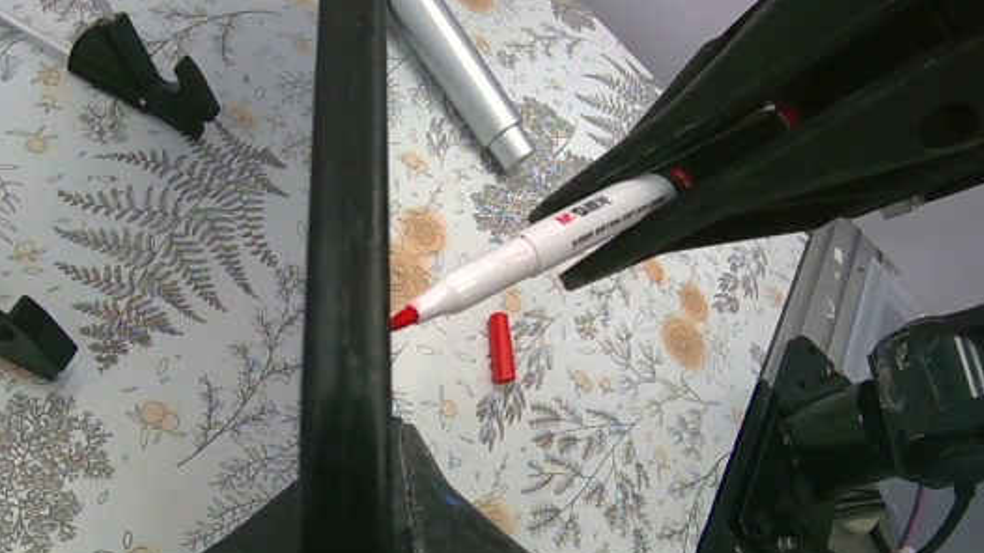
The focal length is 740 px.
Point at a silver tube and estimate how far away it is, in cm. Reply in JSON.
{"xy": [441, 42], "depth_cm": 46.4}
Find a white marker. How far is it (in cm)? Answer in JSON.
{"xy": [590, 223], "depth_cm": 15.3}
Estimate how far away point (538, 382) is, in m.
0.420
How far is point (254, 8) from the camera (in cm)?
43.9
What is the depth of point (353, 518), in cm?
7.0
